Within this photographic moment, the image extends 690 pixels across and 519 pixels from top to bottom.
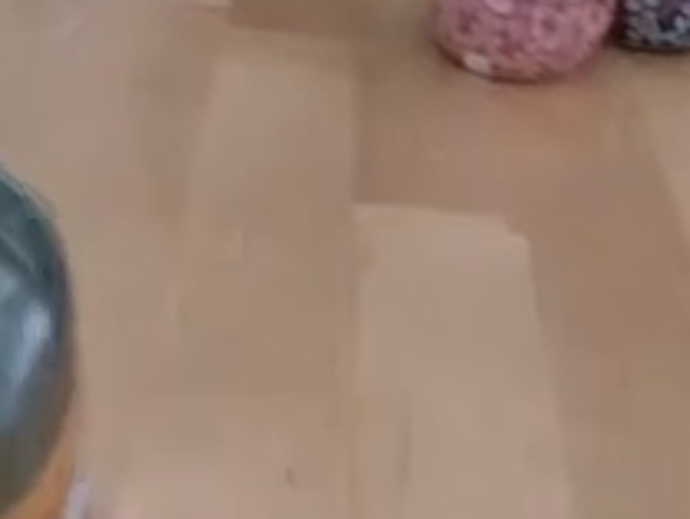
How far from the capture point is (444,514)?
221 millimetres

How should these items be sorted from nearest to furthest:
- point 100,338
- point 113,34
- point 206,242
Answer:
point 100,338
point 206,242
point 113,34

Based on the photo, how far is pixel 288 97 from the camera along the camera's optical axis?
1.161ft

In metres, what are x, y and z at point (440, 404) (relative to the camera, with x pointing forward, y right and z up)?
(0.247, 0.022, -0.034)

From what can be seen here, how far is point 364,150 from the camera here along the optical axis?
0.333 metres

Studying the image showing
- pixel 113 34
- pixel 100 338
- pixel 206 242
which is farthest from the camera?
pixel 113 34

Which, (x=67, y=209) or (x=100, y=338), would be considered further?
(x=67, y=209)

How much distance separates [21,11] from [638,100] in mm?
216

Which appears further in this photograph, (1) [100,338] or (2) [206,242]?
(2) [206,242]

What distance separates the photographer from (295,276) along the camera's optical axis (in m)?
0.279

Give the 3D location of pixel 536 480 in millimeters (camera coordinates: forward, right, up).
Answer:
(231, 42, -48)

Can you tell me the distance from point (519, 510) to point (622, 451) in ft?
0.110

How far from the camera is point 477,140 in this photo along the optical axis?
1.137 ft

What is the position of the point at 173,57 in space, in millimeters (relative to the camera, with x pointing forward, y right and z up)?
(366, -58, 66)

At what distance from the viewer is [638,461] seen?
0.788 feet

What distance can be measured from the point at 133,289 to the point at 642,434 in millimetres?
127

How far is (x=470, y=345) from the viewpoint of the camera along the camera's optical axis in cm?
26.5

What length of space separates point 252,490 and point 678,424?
0.103 m

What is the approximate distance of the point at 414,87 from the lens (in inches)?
14.58

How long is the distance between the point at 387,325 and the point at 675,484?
7.7 cm

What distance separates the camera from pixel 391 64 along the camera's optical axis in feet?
1.253
